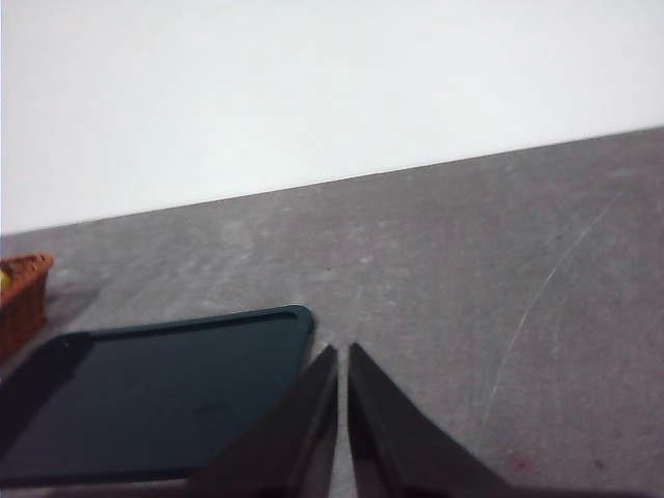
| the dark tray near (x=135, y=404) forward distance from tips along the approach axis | 17.8 cm |
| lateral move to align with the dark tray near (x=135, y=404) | left 15.2 cm |
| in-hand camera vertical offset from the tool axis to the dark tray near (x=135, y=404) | down 16.1 cm |
